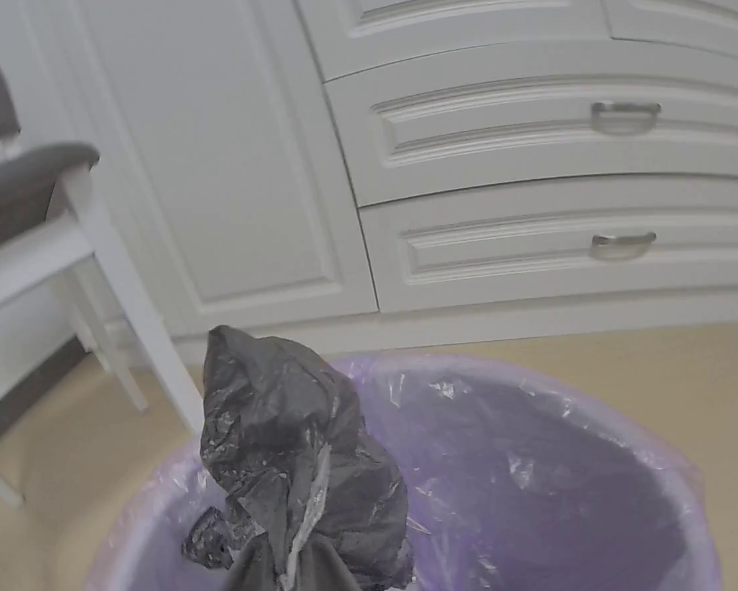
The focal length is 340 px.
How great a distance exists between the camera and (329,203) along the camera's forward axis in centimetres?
52.2

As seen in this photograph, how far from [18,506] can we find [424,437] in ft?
2.440

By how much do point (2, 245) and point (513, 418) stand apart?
14.03 inches

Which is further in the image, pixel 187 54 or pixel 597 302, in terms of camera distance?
pixel 597 302

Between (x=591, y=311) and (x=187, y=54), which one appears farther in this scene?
(x=591, y=311)

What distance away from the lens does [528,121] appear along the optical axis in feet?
1.452

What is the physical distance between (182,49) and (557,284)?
2.200ft

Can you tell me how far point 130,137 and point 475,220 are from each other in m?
0.575

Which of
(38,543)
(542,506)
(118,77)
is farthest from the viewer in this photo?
(118,77)

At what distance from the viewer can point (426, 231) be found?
20.85 inches

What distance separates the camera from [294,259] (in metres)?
0.569

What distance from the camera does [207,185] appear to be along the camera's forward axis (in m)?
0.519

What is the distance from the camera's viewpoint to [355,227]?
0.536 meters

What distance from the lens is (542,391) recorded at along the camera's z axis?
0.521 feet

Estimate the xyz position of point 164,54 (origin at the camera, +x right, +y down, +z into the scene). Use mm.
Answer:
(-284, -391, 422)

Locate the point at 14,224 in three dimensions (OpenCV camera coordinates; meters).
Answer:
(-0.269, -0.072, 0.180)

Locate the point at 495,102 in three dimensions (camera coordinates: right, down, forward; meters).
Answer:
(0.174, -0.254, 0.437)

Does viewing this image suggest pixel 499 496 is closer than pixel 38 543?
Yes

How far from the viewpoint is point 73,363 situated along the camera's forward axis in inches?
32.73

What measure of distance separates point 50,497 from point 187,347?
0.430m

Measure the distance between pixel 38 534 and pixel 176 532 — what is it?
1.743 feet

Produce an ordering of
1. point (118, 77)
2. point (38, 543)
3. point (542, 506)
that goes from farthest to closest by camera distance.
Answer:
point (118, 77) > point (38, 543) > point (542, 506)

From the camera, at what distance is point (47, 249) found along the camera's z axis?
191 millimetres
